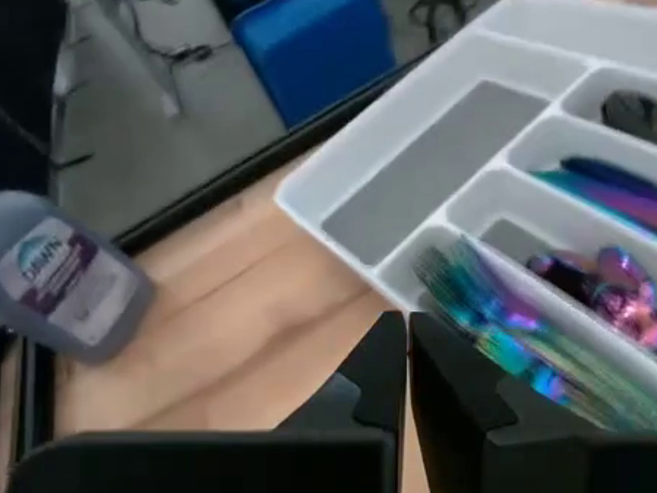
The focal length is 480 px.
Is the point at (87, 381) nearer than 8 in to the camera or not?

No

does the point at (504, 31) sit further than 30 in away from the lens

No

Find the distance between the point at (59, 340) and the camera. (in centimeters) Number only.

37.6

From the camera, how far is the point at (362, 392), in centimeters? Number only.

6.7

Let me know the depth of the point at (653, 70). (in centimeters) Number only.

34.0

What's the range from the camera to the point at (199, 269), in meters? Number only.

0.432

